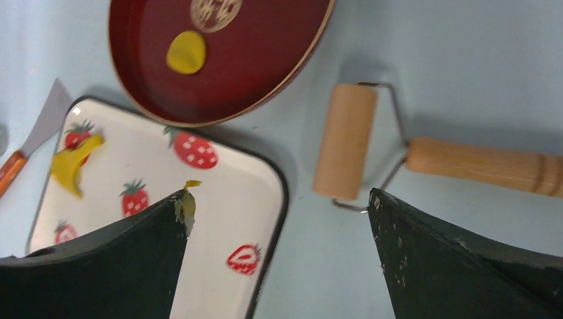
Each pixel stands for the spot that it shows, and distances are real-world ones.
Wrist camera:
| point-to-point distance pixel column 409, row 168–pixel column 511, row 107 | 9.1 cm |
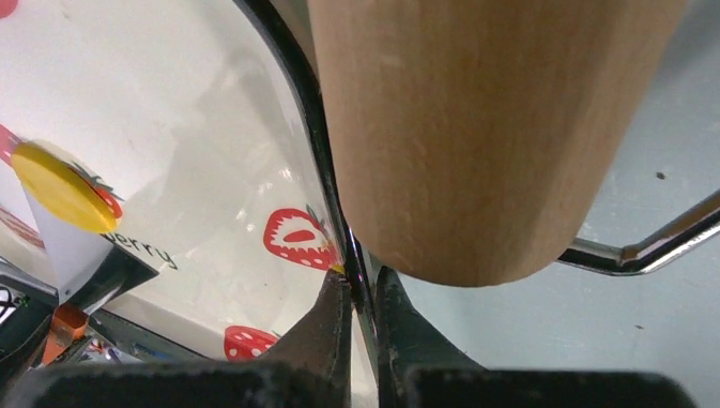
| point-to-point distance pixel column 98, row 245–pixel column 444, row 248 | 26.4 cm |
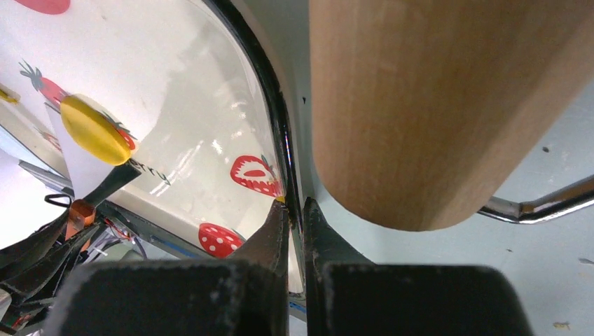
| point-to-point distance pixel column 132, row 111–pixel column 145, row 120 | 0.9 cm |
